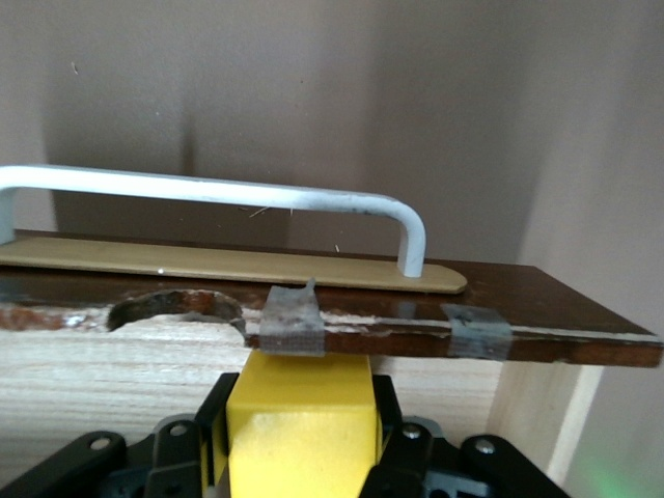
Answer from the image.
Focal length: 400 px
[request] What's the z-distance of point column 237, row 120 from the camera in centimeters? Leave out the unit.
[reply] 27.7
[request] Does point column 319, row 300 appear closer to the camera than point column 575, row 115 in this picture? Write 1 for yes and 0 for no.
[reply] 1
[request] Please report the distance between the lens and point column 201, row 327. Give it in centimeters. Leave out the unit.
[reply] 17.4
